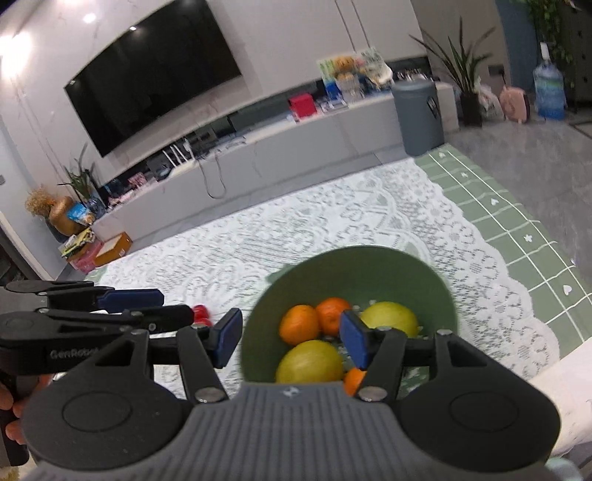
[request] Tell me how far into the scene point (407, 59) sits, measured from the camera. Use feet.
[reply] 4.6
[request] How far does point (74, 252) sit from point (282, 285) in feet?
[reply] 7.6
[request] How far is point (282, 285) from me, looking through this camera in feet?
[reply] 1.0
